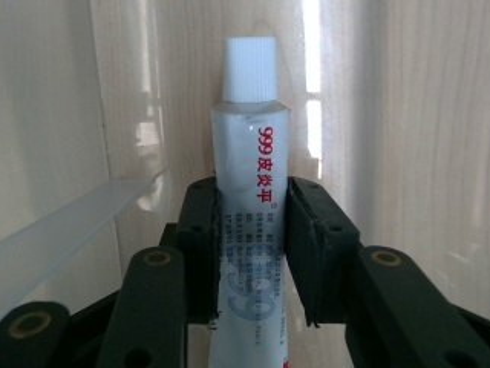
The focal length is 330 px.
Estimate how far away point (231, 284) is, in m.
0.09
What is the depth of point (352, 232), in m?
0.07
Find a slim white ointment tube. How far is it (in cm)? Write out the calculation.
Pixel: (248, 207)
Endpoints: (219, 202), (283, 202)
Size in pixels = 283 - 219 = 64 px
Real size ≈ 1.7 cm
Distance = focal length * real size / size in pixels = 330 * 1.7 / 64 = 8.8 cm
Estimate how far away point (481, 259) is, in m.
0.13
